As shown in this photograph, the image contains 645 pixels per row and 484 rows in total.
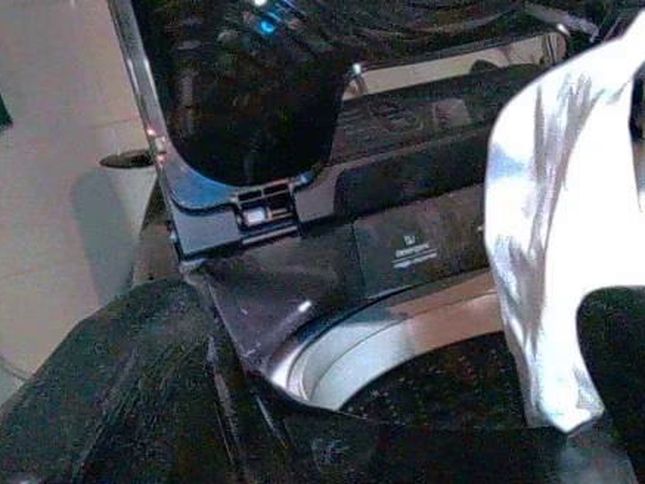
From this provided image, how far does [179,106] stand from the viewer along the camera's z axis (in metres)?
0.46

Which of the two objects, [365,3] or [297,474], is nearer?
[297,474]

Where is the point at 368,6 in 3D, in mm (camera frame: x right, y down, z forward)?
(36, -184, 469)

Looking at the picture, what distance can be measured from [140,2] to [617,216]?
385mm

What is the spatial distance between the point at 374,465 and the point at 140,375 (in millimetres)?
146

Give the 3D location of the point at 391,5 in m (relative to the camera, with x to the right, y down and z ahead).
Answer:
(0.056, -0.188, 0.475)

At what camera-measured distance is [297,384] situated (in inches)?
18.71

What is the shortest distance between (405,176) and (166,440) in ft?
1.50

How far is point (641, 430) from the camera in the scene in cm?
8.6

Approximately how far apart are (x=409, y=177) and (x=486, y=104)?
4.21 inches

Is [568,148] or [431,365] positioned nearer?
[568,148]

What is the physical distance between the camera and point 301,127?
1.550 ft

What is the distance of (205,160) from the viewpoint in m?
0.46

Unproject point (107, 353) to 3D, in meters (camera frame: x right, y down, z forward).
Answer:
(-0.026, 0.013, 0.073)

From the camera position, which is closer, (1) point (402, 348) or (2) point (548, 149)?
(2) point (548, 149)

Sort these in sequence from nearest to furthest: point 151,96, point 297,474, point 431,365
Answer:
point 297,474
point 151,96
point 431,365

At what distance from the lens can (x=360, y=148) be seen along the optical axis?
518mm

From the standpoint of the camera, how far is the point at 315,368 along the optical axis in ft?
1.64

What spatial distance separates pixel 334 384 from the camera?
524 millimetres

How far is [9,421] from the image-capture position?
6.5 centimetres

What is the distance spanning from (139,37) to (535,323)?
37.2cm

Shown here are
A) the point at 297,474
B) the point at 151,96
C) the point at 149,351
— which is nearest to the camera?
the point at 149,351

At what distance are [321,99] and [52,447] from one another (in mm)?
430
